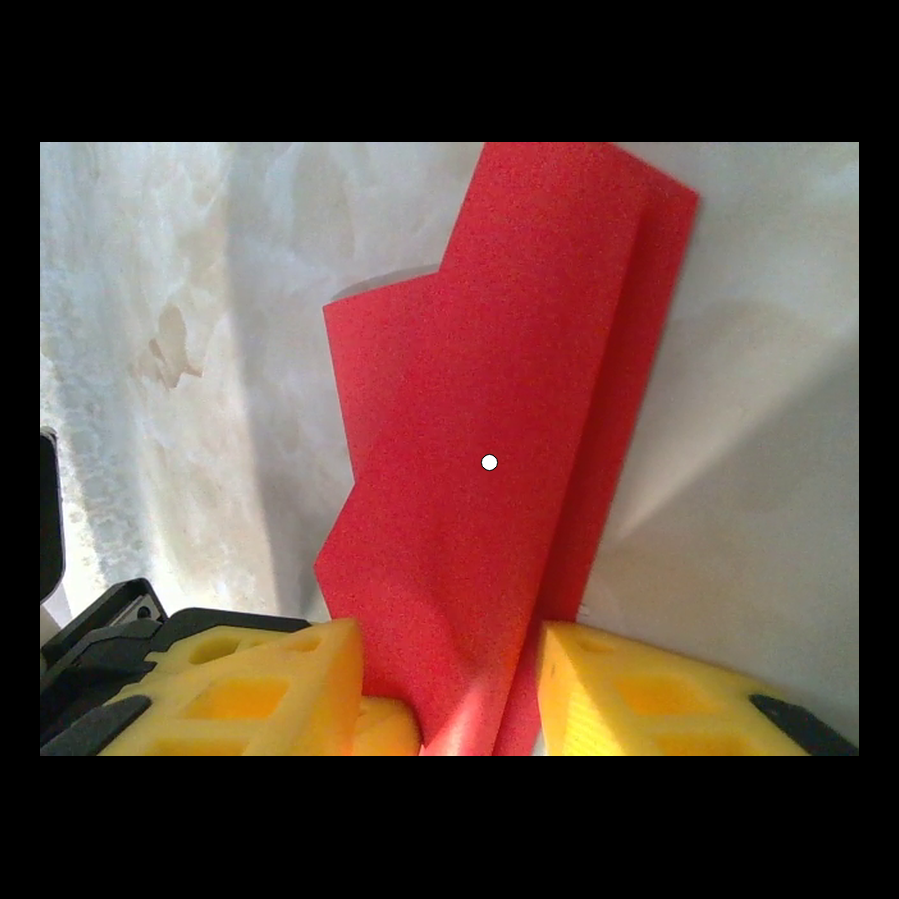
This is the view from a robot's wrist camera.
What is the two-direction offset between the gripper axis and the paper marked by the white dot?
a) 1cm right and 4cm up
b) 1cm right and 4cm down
a
